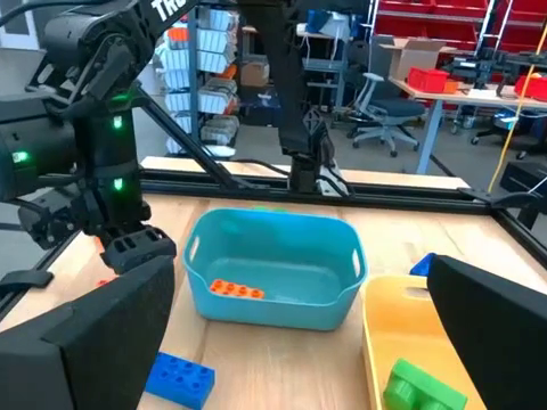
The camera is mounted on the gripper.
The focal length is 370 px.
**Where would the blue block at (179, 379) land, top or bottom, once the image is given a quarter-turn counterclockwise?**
bottom

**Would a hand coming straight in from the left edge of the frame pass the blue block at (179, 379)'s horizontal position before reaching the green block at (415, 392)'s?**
yes

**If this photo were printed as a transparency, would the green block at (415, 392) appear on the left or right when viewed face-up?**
right

